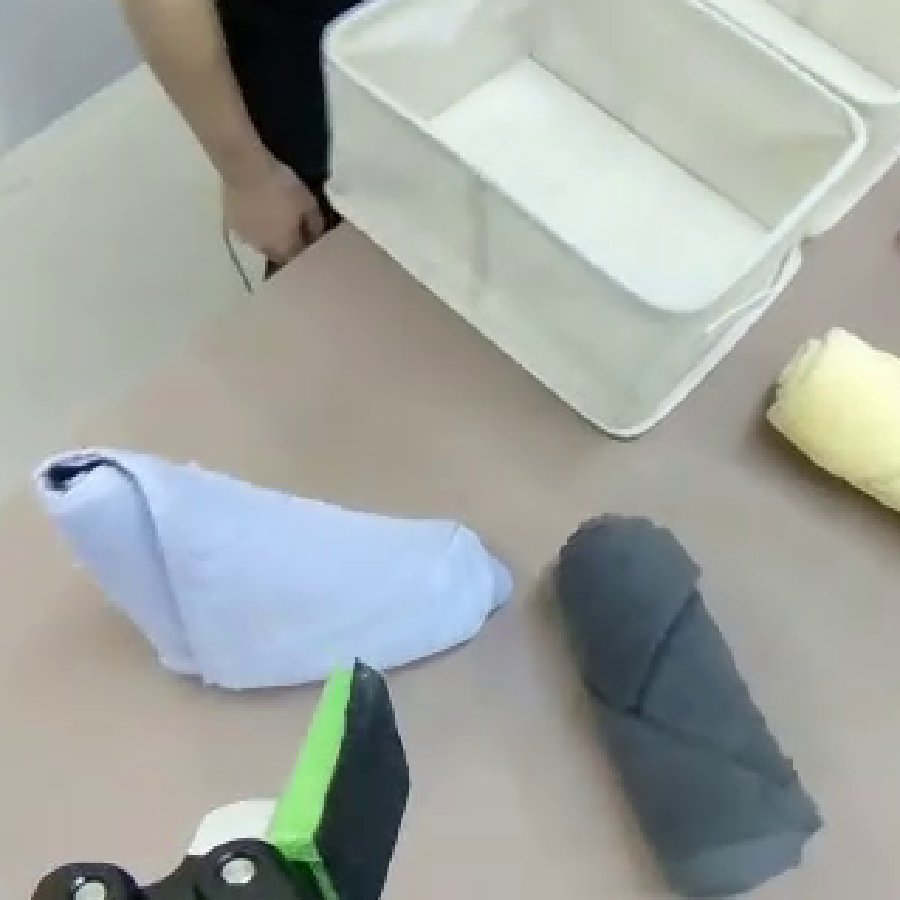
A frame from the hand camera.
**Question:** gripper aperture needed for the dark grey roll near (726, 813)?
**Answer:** Around 79mm, I'd say.

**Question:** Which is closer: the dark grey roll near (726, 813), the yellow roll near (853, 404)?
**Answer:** the dark grey roll

